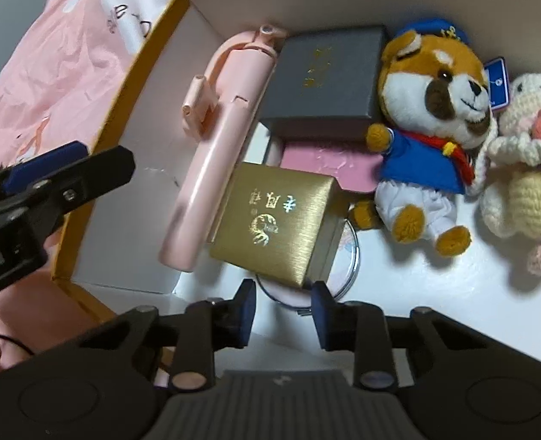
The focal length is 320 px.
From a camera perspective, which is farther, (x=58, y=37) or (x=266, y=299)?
(x=58, y=37)

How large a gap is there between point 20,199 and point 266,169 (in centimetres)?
12.3

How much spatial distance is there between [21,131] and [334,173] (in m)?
0.443

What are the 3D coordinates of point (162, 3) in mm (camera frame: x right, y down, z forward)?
(-103, -199, 235)

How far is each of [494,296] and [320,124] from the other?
0.149 m

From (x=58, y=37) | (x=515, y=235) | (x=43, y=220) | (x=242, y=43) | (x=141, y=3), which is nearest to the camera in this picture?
(x=43, y=220)

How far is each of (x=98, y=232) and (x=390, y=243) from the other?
0.593 ft

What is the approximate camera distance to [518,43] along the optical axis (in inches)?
4.79

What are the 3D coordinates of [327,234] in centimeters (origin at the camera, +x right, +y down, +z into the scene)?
(3.0, 0.8, 16.7)

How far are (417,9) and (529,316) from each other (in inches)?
7.67

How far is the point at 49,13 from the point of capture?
1.305 feet

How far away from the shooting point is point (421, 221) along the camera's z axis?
0.439 feet

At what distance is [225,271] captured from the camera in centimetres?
22.9

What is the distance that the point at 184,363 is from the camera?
64mm

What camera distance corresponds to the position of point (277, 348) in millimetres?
201

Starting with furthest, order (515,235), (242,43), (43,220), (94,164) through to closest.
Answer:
(242,43) → (515,235) → (94,164) → (43,220)

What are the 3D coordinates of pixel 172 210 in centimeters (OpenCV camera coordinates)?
(-7.0, -0.7, 22.3)

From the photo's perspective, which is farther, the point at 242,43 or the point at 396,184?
the point at 242,43

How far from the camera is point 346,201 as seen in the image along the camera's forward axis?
7.36 inches

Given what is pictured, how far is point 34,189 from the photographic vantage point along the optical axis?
95 millimetres

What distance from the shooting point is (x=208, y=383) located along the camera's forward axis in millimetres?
57

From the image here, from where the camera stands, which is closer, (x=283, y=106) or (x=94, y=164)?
(x=94, y=164)

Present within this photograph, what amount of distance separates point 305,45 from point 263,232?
128 millimetres
